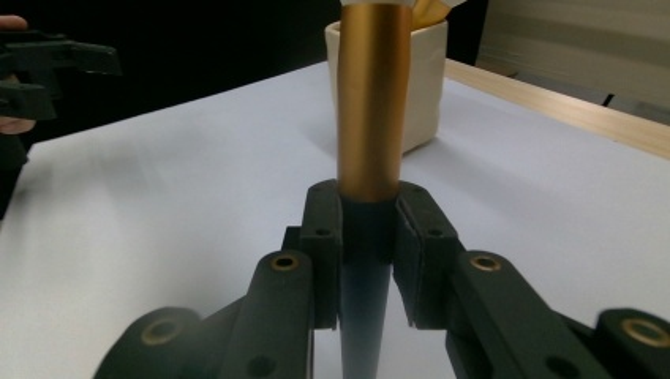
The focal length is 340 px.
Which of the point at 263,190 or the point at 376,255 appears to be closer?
the point at 376,255

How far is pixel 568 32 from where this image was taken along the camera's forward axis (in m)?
1.24

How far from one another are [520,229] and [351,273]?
0.19m

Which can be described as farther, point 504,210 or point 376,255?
point 504,210

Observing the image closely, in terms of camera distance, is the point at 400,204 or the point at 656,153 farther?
the point at 656,153

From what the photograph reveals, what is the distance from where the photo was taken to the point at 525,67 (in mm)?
1431

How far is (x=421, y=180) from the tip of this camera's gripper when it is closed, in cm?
18.6

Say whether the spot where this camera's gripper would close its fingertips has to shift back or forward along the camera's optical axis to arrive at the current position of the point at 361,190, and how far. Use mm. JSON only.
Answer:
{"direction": "back", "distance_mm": 35}

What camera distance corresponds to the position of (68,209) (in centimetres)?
31.3

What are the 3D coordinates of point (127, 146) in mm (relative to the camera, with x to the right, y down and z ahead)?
(-241, -50, 397)

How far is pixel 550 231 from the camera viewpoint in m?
0.23

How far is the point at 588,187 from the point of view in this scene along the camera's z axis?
258 millimetres

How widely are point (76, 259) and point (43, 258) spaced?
0.03 m

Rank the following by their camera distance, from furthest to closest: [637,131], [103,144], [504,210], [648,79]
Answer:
[648,79] > [103,144] > [637,131] > [504,210]

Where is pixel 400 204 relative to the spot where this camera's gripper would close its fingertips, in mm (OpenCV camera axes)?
(7, -3, -28)

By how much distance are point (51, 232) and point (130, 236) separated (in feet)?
0.26

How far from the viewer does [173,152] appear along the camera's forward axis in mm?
372

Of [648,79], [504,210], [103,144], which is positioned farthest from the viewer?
[648,79]

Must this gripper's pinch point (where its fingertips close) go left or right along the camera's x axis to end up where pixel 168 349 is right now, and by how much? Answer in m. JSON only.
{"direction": "left", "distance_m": 0.034}

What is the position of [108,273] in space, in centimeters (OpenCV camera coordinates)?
(-16.2, 6.1, 24.4)

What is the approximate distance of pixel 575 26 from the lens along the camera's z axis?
121.3 cm

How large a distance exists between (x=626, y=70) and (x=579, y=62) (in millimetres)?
148

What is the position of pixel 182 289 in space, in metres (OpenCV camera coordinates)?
(-0.100, 0.066, 0.225)

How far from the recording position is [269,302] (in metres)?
0.06

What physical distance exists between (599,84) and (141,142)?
149.2 centimetres

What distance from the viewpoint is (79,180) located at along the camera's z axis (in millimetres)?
349

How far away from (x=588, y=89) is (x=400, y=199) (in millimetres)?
1728
